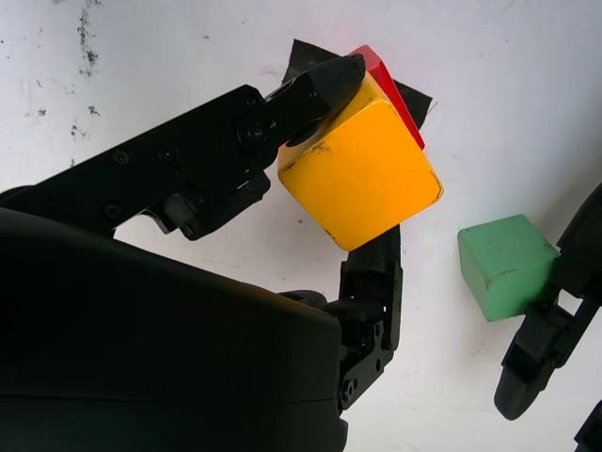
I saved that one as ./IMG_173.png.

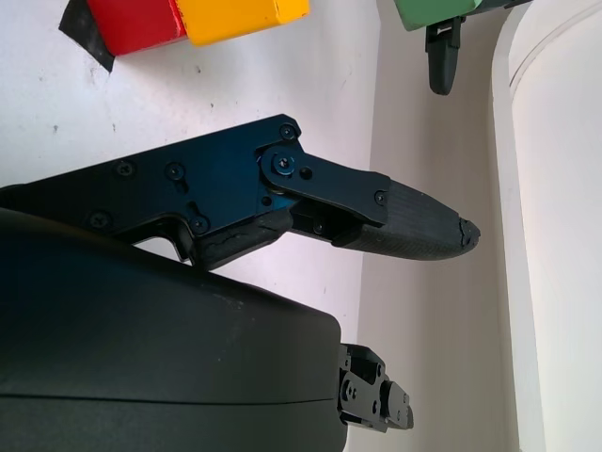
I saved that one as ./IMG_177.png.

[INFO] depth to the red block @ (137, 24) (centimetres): 18
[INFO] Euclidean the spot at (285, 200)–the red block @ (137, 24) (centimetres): 15
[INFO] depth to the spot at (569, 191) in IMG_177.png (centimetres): 78
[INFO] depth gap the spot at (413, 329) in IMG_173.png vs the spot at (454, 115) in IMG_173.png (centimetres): 11
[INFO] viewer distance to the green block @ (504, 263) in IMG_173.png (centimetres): 23
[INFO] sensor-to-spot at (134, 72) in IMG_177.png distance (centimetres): 21
